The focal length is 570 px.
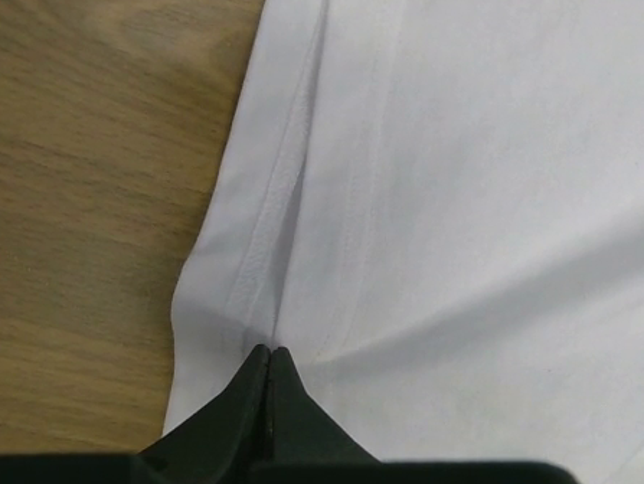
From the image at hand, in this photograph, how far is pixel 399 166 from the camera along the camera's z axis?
165 millimetres

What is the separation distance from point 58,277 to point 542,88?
14.9 centimetres

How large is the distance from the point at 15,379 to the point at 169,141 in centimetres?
8.7

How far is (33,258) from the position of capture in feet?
0.514

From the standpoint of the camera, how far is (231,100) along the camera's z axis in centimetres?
15.5

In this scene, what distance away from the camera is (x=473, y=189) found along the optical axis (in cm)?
16.9

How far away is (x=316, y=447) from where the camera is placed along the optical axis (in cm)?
8.0

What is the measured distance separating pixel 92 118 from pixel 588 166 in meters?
0.142

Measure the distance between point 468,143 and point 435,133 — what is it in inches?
0.41

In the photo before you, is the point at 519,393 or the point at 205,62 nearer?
the point at 205,62

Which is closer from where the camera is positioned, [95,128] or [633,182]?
[95,128]

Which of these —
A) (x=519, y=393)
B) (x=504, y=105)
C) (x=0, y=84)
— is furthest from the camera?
(x=519, y=393)

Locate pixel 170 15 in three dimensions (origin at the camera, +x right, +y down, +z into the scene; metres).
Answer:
(-0.039, -0.058, 0.148)

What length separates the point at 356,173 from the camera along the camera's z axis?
0.535ft

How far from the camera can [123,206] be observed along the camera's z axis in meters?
0.157

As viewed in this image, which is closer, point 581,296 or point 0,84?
point 0,84

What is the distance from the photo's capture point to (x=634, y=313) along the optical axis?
18.5 cm

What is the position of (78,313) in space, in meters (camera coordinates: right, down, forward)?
(-0.072, 0.021, 0.162)

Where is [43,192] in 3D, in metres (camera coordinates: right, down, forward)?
(-0.077, -0.014, 0.153)

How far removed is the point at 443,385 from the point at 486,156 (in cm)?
7.3

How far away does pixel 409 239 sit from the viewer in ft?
0.555

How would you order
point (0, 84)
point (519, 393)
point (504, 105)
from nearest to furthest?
point (0, 84), point (504, 105), point (519, 393)

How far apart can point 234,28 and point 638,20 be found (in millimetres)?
113
